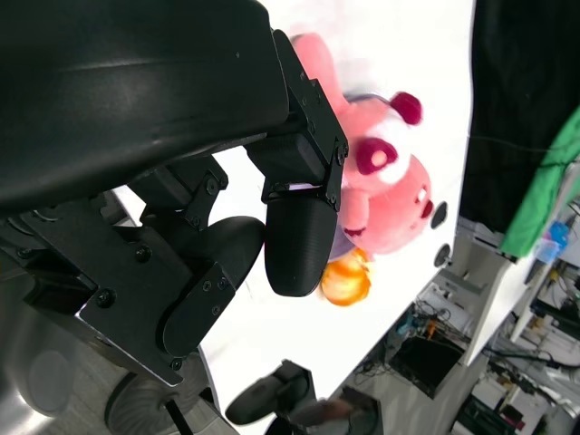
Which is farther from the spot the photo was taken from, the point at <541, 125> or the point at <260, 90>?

the point at <541, 125>

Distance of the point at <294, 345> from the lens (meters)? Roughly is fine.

0.50 metres

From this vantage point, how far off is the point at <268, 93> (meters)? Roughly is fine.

0.08 metres

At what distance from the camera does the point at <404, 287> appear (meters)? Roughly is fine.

0.70 metres

